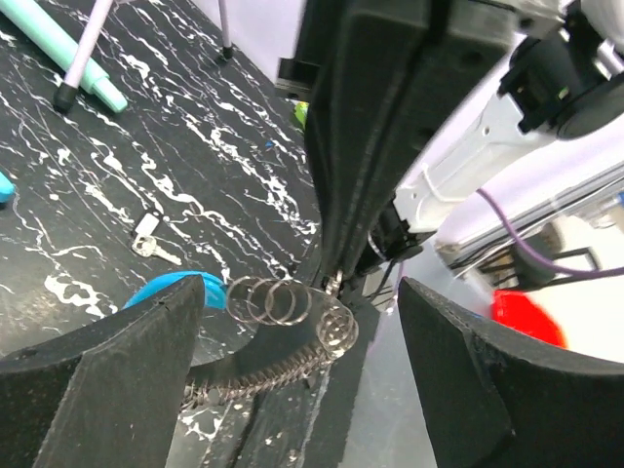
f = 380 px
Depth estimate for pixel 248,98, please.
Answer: roughly 66.6 centimeters
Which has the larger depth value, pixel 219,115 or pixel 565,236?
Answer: pixel 565,236
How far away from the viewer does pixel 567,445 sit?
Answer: roughly 5.7 centimeters
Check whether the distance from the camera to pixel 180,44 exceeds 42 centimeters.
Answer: yes
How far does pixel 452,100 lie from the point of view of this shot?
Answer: roughly 12.7 centimeters
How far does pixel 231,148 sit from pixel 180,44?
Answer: roughly 20.9 centimeters
